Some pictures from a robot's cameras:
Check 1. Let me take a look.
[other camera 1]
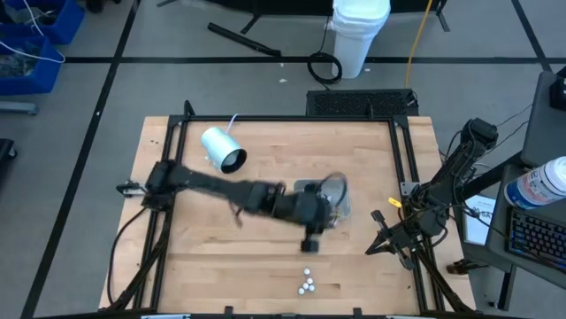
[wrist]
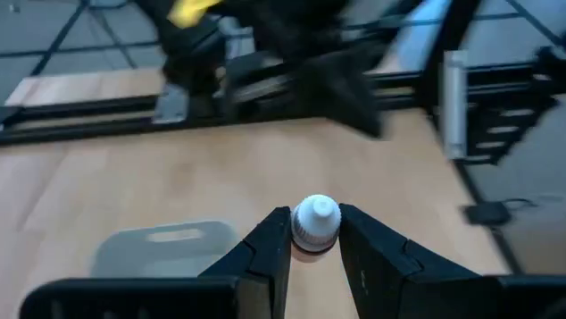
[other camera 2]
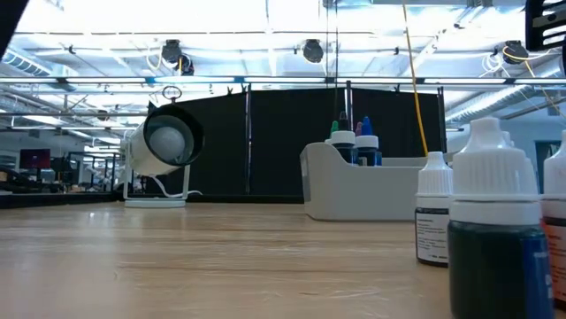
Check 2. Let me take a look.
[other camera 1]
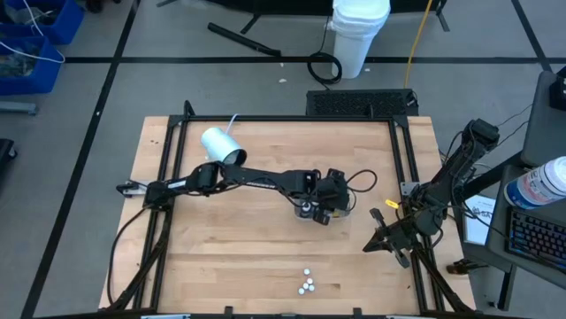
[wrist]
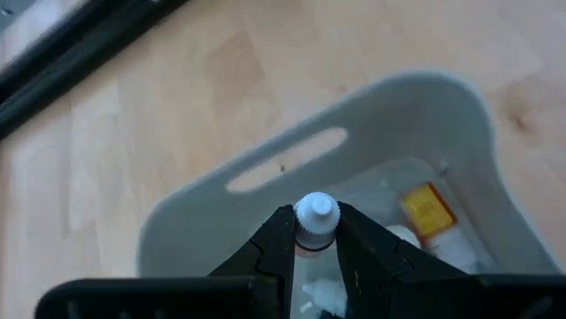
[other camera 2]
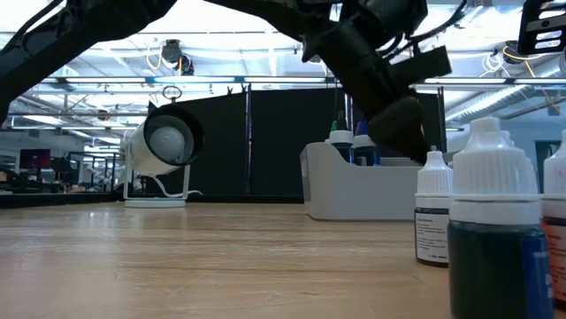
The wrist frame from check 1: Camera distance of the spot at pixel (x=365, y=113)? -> around 8.2in
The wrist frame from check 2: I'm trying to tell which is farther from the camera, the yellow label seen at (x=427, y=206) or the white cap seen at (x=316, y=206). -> the yellow label
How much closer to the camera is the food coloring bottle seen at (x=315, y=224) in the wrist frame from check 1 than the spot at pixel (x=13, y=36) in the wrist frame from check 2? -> 10.8in
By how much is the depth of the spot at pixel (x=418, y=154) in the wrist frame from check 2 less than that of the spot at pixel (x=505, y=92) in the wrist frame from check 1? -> 12.1in
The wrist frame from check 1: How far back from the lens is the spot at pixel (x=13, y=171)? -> around 16.9in
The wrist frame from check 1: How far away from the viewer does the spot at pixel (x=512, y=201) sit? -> around 13.8in
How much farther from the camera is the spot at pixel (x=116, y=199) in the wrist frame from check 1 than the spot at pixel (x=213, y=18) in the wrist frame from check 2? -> 6.0in
